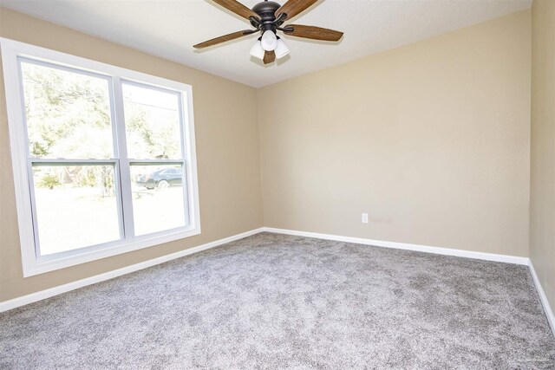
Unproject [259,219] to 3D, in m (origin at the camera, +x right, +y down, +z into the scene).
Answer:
(-0.32, 0.63, 4.77)

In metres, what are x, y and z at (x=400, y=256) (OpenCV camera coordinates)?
(1.48, 0.86, 3.17)

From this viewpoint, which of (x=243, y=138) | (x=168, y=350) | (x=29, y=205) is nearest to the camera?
(x=168, y=350)

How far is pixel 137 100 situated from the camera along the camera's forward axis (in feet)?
10.4

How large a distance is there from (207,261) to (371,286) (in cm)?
195

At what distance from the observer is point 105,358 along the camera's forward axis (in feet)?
5.25

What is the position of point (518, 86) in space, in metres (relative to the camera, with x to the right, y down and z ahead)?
(2.43, -1.00, 2.65)

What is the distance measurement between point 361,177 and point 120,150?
10.1ft

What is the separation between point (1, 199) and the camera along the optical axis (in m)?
2.20

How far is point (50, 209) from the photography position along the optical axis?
252cm

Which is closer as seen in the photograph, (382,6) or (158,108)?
(382,6)

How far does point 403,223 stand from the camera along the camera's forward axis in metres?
3.41

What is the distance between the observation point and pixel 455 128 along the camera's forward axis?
2.98m

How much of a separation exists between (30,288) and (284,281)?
89.7 inches

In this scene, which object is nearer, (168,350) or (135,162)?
(168,350)

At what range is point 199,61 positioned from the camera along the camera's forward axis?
345 cm

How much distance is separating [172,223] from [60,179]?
1.34 meters

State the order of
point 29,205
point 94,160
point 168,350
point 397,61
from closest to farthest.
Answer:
point 168,350, point 29,205, point 94,160, point 397,61

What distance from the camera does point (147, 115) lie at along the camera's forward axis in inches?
129

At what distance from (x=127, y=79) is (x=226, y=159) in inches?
65.7

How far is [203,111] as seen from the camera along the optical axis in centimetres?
379

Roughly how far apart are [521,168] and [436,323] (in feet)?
6.53

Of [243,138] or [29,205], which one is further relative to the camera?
[243,138]
